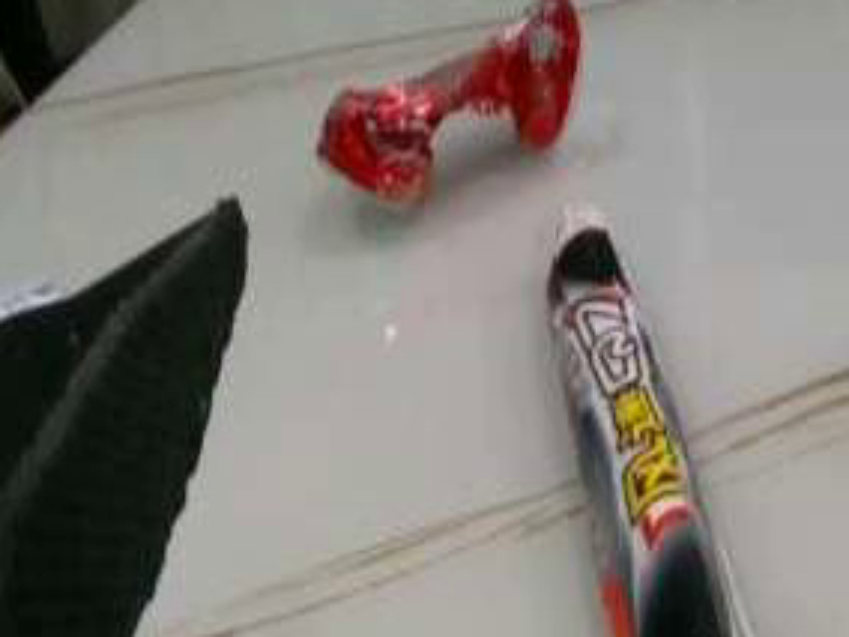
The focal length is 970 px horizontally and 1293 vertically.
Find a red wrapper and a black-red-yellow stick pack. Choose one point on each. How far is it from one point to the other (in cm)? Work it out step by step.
Red wrapper: at (452, 100), depth ≈ 44.7 cm
Black-red-yellow stick pack: at (644, 497), depth ≈ 26.9 cm
Offset in the image plane ≈ 12.2 cm
Depth offset = 44.7 - 26.9 = 17.8 cm
Straight-line distance = √(offset in the image plane² + depth offset²) = √(12.2² + 17.8²) = 21.6 cm
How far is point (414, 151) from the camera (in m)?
0.44
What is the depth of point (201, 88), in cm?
59.8
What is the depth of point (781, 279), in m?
0.38
